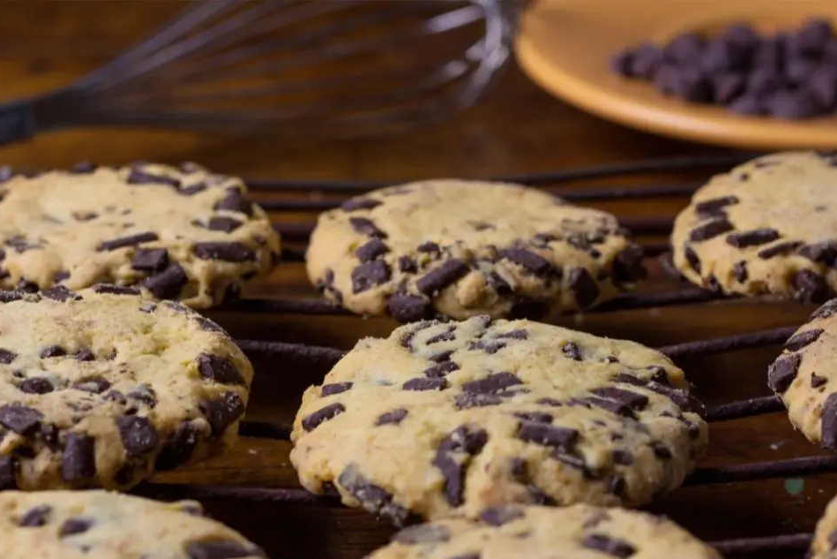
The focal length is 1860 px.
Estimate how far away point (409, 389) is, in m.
0.348
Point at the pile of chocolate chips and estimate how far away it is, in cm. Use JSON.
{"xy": [780, 72], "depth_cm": 53.5}
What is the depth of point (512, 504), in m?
0.320
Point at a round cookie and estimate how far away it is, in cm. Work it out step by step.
Pixel: (495, 421)
Endpoints: (295, 425), (701, 419)
Size in the image = √((701 − 295)² + (425 − 419)²) = 406 px
Real size ≈ 7.4 cm
Distance = focal length × real size / size in the image = 1860 × 7.4 / 406 = 33.9 cm
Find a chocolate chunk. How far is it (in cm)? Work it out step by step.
Pixel: (220, 550)
Endpoints: (184, 548), (261, 552)
Size in the image = √((261 − 184)² + (552 − 548)²) = 77 px
Real size ≈ 1.3 cm
Distance = focal length × real size / size in the image = 1860 × 1.3 / 77 = 31.4 cm
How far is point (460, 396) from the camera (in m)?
0.344
